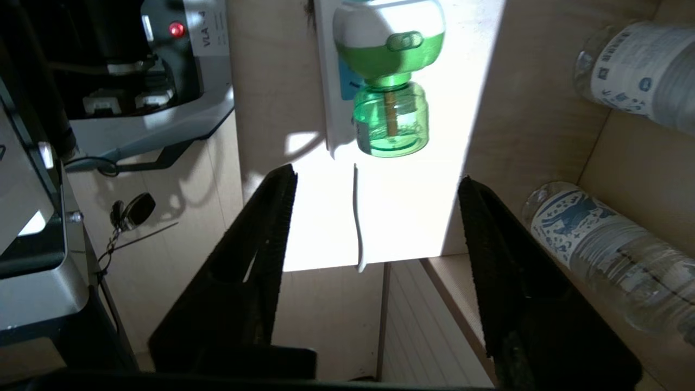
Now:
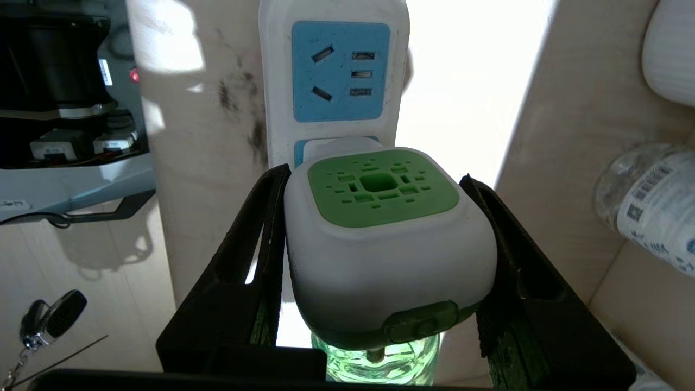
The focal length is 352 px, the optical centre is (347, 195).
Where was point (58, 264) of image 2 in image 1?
[102, 221]
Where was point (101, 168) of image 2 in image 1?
[145, 118]
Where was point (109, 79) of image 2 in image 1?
[151, 34]
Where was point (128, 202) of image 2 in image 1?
[167, 153]
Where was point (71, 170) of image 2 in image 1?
[120, 120]
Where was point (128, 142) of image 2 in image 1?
[165, 98]
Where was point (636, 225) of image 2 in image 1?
[605, 83]
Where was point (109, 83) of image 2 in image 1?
[151, 39]
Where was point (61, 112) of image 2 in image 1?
[109, 67]
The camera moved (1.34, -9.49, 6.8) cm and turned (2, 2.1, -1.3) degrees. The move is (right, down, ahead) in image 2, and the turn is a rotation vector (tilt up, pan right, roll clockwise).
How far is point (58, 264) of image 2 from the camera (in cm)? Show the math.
Same point in image 1: (102, 221)
Lens distortion: small
Without the rotation = (102, 221) rotated by (-2, -2.1, 1.3) degrees = (81, 228)
Parallax in y = 228 - 264 = -36 px
Pixels from centre = 228 - 195 = 33 px
Depth = (focal length * move down - pixels from centre * move ahead) / parallax = (352 * (-9.49) - 33 * 6.8) / (-36) = (-3340.48 - 224.4) / (-36) = -3564.88 / (-36) = 99.0 cm
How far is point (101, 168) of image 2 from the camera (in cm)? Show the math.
Same point in image 1: (145, 118)
Lens distortion: small
Without the rotation = (145, 118) rotated by (-2, -2.1, 1.3) degrees = (131, 124)
Parallax in y = 124 - 168 = -44 px
Pixels from centre = 124 - 195 = -71 px
Depth = (focal length * move down - pixels from centre * move ahead) / parallax = (352 * (-9.49) - (-71) * 6.8) / (-44) = (-3340.48 - (-482.8)) / (-44) = -2857.68 / (-44) = 64.9 cm
